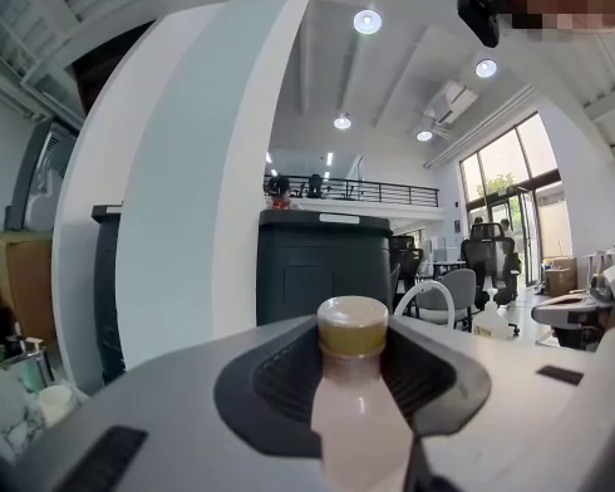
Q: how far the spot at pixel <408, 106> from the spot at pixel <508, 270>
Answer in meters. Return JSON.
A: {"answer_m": 5.483}
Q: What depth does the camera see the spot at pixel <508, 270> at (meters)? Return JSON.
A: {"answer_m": 1.148}
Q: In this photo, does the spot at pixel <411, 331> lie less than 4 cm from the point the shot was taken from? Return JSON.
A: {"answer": false}
